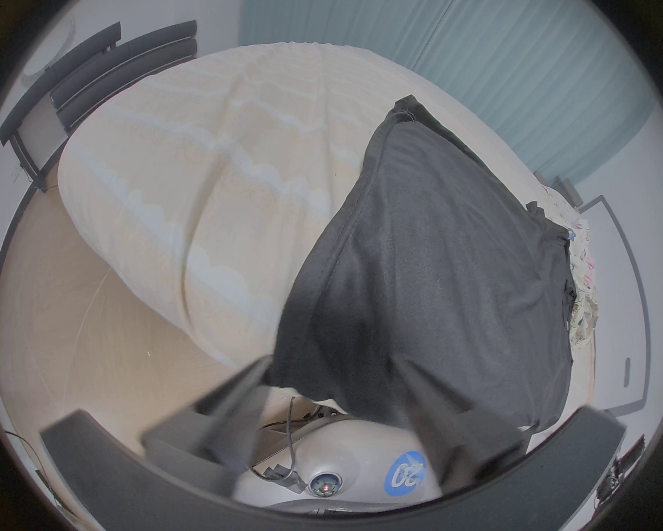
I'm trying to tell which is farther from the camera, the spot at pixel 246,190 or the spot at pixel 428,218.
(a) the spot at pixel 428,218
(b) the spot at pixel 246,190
(a) the spot at pixel 428,218
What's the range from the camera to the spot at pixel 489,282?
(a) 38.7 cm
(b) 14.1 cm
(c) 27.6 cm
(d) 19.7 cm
(b) 14.1 cm
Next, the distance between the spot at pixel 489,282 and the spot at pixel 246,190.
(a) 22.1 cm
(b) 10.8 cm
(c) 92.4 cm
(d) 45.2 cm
(a) 22.1 cm
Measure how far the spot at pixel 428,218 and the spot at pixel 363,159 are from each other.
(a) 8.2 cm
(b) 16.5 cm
(a) 8.2 cm
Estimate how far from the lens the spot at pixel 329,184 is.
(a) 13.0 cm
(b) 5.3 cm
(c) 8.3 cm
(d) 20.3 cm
(a) 13.0 cm
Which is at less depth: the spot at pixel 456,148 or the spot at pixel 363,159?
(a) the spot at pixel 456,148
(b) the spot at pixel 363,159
(b) the spot at pixel 363,159
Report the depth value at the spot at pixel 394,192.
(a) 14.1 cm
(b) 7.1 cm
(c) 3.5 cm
(a) 14.1 cm
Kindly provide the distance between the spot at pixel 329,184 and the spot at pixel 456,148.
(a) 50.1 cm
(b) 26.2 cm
(b) 26.2 cm
